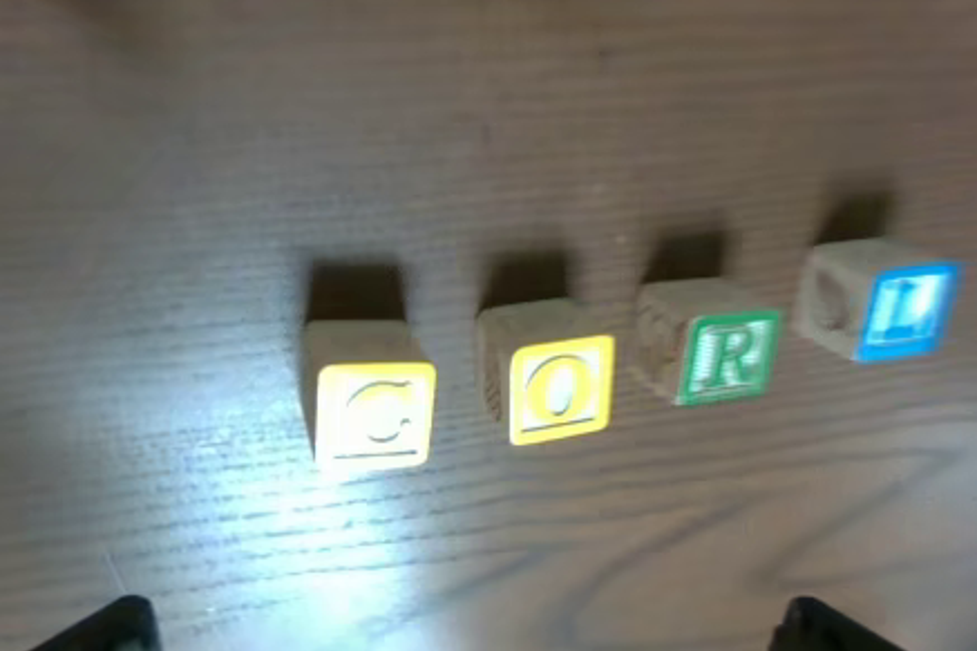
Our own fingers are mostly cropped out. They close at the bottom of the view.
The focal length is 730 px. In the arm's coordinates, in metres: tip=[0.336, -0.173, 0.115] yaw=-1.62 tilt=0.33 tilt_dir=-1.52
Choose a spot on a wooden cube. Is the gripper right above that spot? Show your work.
Wooden cube: at (542, 347)
Going straight down, the gripper lands at: (332, 371)
Offset right in the image ≈ 0.054 m
Offset up in the image ≈ 0.001 m
Image right, in the arm's axes = (cos(yaw), sin(yaw)) = (cos(-1.62), sin(-1.62)) = (-0.049, -0.999)
Image up, in the arm's axes = (-sin(yaw), cos(yaw)) = (0.999, -0.049)
Move = offset right * image right + offset up * image up = 0.054 * (-0.049, -0.999) + 0.001 * (0.999, -0.049) = (-0.002, -0.054) m
New position = tip + move = (0.336, -0.173) + (-0.002, -0.054) = (0.334, -0.227) m
Length of the move = sqrt((-0.002)^2 + (-0.054)^2) = 0.054 m
Lined up (within 0.02 m)? 0.054 >= 0.02, so no
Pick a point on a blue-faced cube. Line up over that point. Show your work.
Blue-faced cube: at (875, 289)
Going straight down, the gripper lands at: (332, 371)
Offset right in the image ≈ 0.164 m
Offset up in the image ≈ 0.007 m
Image right, in the arm's axes = (cos(yaw), sin(yaw)) = (cos(-1.62), sin(-1.62)) = (-0.049, -0.999)
Image up, in the arm's axes = (-sin(yaw), cos(yaw)) = (0.999, -0.049)
Move = offset right * image right + offset up * image up = 0.164 * (-0.049, -0.999) + 0.007 * (0.999, -0.049) = (-0.001, -0.164) m
New position = tip + move = (0.336, -0.173) + (-0.001, -0.164) = (0.335, -0.337) m
Length of the move = sqrt((-0.001)^2 + (-0.164)^2) = 0.164 m
Lined up before moving (within 0.02 m)? 0.164 >= 0.02, so no
